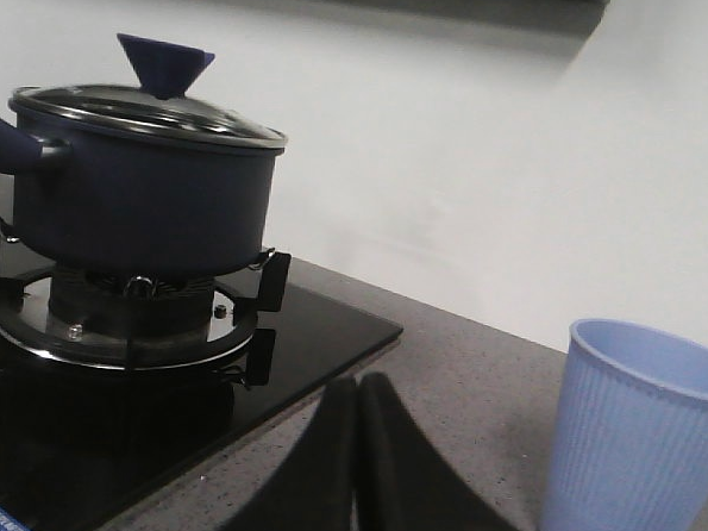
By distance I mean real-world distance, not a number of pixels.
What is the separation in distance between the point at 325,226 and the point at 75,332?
0.320 metres

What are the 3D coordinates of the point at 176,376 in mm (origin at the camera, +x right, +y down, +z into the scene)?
(-109, 68, 362)

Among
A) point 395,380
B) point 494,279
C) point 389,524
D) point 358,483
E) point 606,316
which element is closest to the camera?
point 389,524

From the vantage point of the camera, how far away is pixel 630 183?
19.98 inches

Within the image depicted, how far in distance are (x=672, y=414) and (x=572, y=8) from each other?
39.3 centimetres

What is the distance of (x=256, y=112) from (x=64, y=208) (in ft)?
1.170

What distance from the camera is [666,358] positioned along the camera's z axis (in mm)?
297

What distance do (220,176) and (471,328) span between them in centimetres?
31.9

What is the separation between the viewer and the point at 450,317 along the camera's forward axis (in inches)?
23.12

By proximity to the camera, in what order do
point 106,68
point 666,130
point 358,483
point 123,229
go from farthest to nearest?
point 106,68
point 666,130
point 123,229
point 358,483

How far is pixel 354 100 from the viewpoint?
60.5 cm

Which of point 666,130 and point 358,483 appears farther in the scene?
point 666,130

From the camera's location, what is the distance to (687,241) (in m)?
0.496

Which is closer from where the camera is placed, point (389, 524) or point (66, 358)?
point (389, 524)

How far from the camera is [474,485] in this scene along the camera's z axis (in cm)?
32.7

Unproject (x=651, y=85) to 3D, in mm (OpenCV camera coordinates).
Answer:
(247, -150, 489)

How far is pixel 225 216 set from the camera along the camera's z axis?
0.361 m

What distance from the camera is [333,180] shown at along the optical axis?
2.067 ft

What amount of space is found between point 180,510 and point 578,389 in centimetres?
18.4

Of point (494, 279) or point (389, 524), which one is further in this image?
point (494, 279)

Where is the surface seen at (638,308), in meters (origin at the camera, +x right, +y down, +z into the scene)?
(0.251, 0.038, 0.521)

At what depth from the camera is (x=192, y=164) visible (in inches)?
13.10

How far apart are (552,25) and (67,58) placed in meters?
0.607
